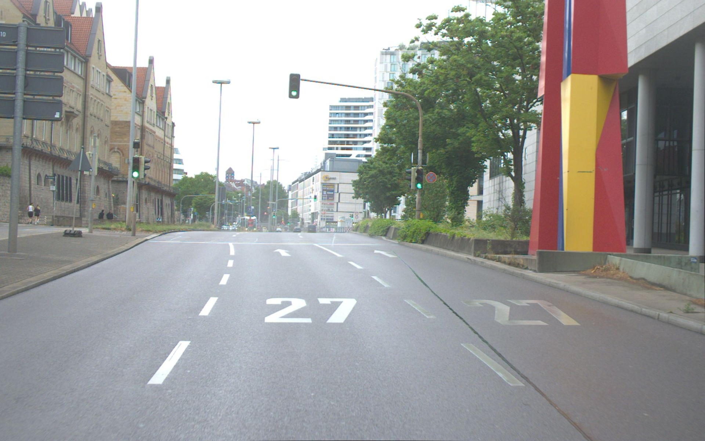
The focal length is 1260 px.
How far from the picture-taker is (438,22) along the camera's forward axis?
42.9m

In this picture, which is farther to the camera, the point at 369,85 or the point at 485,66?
the point at 369,85

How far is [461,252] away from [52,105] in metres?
12.1

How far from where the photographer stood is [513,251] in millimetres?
33076

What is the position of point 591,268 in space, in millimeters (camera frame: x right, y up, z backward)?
(4915, -1051, -25637)

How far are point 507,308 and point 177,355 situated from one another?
285 inches

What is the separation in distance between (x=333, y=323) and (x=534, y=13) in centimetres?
2948

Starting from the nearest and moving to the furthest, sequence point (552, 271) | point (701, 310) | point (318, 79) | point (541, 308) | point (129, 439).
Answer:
point (129, 439) < point (701, 310) < point (541, 308) < point (552, 271) < point (318, 79)

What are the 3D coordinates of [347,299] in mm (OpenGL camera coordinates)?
(-39, -1282, -19456)

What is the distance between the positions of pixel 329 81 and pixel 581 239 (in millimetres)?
23626

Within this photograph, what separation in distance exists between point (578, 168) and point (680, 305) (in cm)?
964

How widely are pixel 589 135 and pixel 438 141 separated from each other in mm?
29466

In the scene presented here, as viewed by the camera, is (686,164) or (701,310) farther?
(686,164)

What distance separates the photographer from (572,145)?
102ft

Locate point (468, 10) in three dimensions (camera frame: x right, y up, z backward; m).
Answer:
(3.83, 6.61, -40.68)

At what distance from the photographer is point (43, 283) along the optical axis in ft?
67.5

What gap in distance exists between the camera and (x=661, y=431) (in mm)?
8613

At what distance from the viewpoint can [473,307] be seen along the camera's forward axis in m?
18.3

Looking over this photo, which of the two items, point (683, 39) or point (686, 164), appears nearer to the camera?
point (683, 39)

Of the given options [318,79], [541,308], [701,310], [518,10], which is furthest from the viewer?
[318,79]

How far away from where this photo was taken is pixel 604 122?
89.6 feet

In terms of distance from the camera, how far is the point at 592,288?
21.3 metres

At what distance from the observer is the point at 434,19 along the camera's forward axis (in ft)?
140
